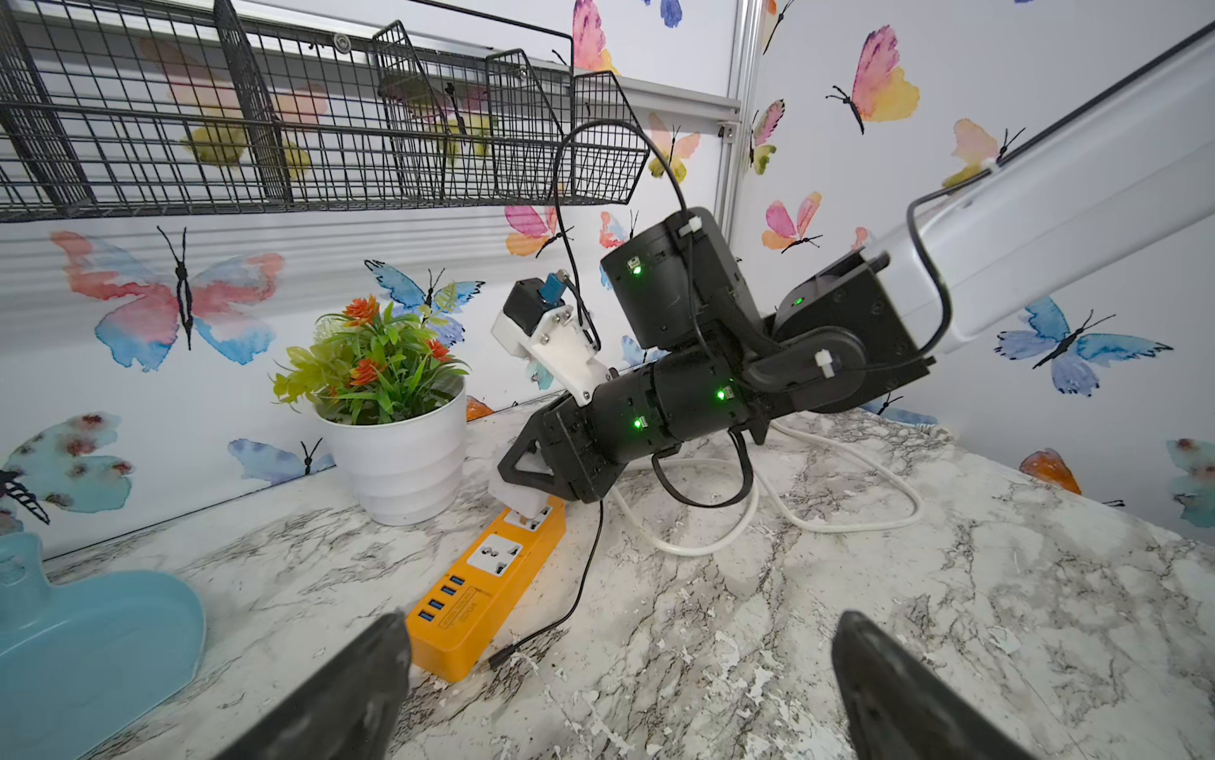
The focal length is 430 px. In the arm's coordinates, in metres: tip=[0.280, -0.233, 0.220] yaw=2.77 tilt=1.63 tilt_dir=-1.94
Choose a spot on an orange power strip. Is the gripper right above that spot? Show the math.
Orange power strip: pixel (453, 624)
Spot straight below the gripper: below the image
Offset right in the image ≈ -0.100 m
Offset up in the image ≈ 0.139 m
Image right, in the arm's axes = (cos(yaw), sin(yaw)) = (cos(2.77), sin(2.77)) = (-0.932, 0.363)
Image up, in the arm's axes = (-sin(yaw), cos(yaw)) = (-0.363, -0.932)
Move = offset right × image right + offset up × image up = -0.100 × (-0.932, 0.363) + 0.139 × (-0.363, -0.932) = (0.043, -0.166) m
Goal = tip + move = (0.280, -0.233) + (0.043, -0.166) = (0.323, -0.399) m
Distance to move = √(0.043² + (-0.166)²) = 0.171 m
Lined up (within 0.02 m)? 0.171 ≥ 0.02, so no
